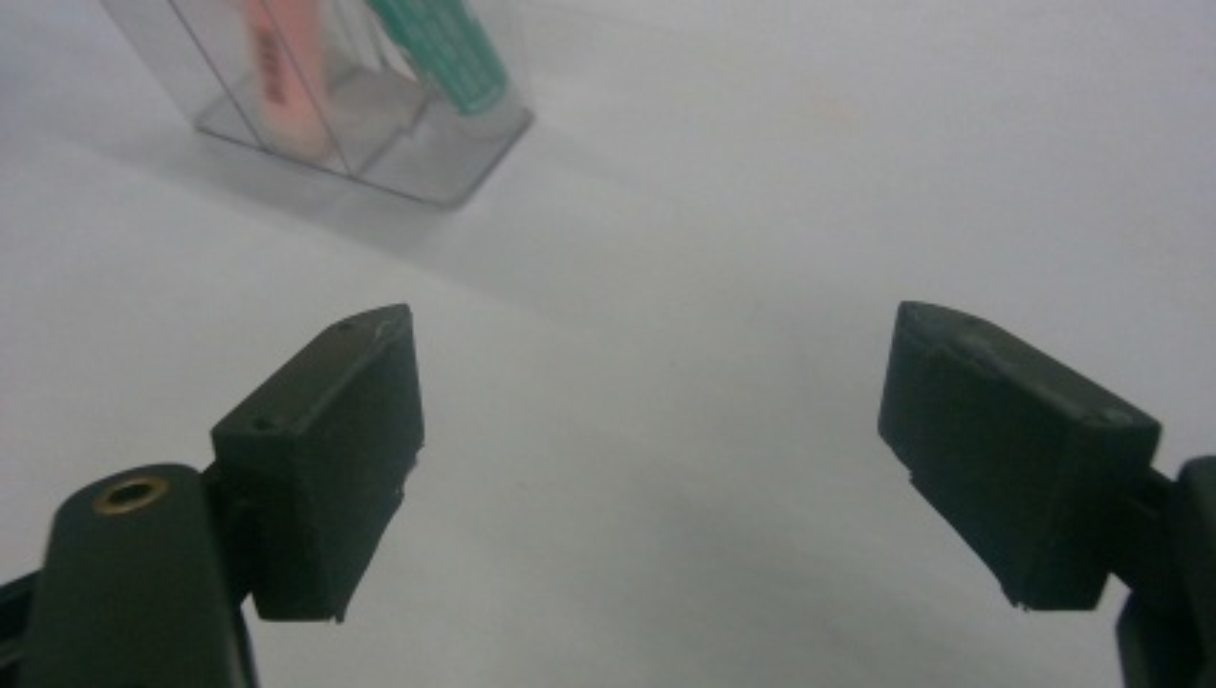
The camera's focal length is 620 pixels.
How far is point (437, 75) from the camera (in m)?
0.179
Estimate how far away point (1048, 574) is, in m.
0.073
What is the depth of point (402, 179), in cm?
20.2
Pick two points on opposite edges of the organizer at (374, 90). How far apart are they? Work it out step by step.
Physical size: about 12.7 cm
Edge pixels: (179, 103), (526, 103)
Size in the image = 526 - 179 = 347 px
